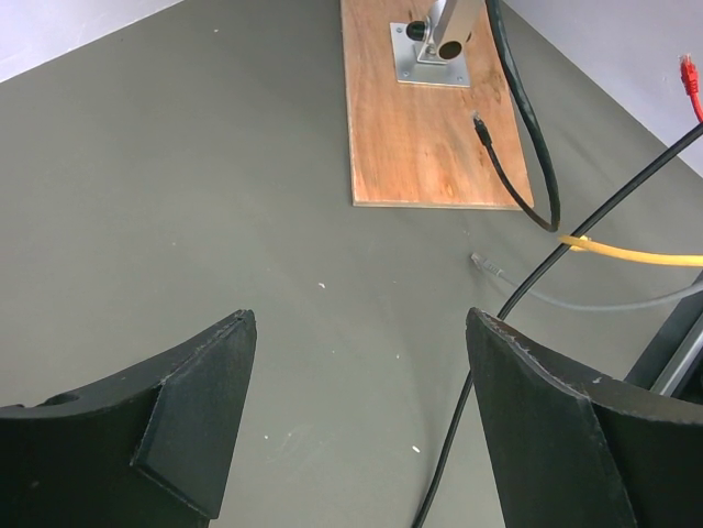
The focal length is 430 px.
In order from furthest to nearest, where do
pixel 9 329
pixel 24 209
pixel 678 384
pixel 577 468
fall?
pixel 678 384 → pixel 24 209 → pixel 9 329 → pixel 577 468

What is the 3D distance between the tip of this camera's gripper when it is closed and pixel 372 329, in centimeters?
30.2

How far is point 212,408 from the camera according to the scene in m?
0.11

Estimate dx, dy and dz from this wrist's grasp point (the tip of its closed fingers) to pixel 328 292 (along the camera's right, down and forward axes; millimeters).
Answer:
(-31, 10, 303)

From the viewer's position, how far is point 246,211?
1.532ft

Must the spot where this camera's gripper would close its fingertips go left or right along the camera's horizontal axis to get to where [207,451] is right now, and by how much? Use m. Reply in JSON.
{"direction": "left", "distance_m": 0.037}

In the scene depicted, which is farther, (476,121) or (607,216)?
(607,216)

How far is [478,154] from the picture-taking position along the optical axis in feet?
1.75

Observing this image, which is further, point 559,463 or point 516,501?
point 516,501

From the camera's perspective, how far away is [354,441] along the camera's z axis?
16.04 inches

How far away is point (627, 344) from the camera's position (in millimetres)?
494

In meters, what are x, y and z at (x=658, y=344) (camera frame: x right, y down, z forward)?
(0.358, 0.095, 0.504)

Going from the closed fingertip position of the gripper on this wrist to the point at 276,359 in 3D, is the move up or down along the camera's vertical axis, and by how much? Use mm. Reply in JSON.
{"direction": "down", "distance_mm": 73}

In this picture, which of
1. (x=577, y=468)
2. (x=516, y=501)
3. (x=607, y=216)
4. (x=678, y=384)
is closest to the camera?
(x=577, y=468)

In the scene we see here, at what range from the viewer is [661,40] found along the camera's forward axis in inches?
21.85

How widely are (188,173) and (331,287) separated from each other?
0.20 m

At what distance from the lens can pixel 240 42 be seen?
541 millimetres

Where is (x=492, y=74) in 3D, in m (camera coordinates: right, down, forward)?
(0.186, -0.260, 0.583)

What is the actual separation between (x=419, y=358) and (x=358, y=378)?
0.07m

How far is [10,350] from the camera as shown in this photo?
38.3 cm

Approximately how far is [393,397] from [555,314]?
0.706ft

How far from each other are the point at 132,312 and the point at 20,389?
0.358 feet

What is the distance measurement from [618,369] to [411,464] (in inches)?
10.47

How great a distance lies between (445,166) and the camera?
51.9cm

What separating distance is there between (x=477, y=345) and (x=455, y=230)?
383 mm

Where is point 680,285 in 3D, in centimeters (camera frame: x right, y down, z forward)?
(40.9, 2.6, 53.6)

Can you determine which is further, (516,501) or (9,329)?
(9,329)
